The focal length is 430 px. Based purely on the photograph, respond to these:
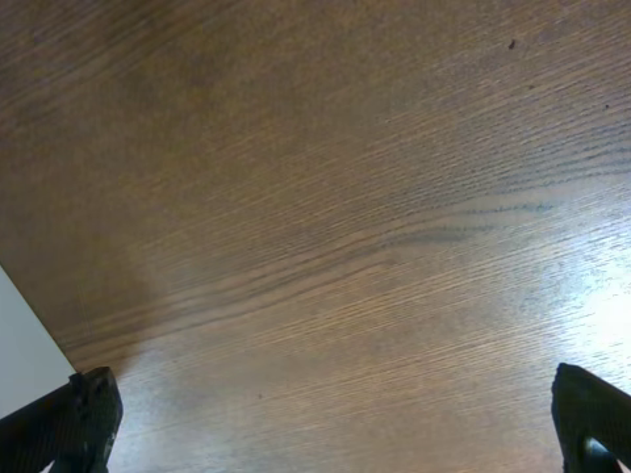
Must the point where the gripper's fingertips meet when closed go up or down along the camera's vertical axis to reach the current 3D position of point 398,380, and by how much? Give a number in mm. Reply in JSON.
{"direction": "down", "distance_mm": 65}

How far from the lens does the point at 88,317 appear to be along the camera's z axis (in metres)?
0.316

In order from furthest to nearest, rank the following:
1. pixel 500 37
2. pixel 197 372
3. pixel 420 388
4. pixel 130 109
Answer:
pixel 197 372 → pixel 420 388 → pixel 130 109 → pixel 500 37

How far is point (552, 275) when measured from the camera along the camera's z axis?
25.3 centimetres

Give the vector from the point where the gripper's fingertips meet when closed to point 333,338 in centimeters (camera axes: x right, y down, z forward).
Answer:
(1.0, 3.5, 19.5)

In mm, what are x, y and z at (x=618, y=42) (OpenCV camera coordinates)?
(153, -98, 210)

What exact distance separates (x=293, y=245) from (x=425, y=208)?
0.277ft

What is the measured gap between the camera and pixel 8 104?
0.890ft

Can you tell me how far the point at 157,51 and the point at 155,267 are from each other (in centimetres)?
13.7

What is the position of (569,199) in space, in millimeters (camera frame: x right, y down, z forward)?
(144, -21, 237)

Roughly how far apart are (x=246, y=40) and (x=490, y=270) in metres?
0.196

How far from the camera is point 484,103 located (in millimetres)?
229

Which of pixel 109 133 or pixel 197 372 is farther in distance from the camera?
pixel 197 372

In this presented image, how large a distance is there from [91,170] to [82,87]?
0.051 metres

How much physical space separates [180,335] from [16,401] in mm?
112

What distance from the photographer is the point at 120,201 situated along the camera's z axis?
0.281m

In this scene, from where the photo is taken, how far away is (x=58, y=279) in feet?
1.013

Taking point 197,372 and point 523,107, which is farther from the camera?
point 197,372

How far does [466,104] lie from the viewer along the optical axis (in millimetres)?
230

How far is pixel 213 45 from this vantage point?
24.1cm

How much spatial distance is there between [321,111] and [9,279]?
26.0 cm

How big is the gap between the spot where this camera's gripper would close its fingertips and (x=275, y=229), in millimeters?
182

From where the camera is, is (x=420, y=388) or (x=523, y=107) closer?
(x=523, y=107)

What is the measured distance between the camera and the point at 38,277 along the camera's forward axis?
0.311 m

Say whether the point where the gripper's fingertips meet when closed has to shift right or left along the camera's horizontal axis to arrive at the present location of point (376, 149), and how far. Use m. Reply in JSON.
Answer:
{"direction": "right", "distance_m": 0.033}

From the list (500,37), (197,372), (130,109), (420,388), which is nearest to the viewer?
(500,37)

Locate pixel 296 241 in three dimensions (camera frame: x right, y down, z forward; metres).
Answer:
(-0.012, 0.003, 0.271)
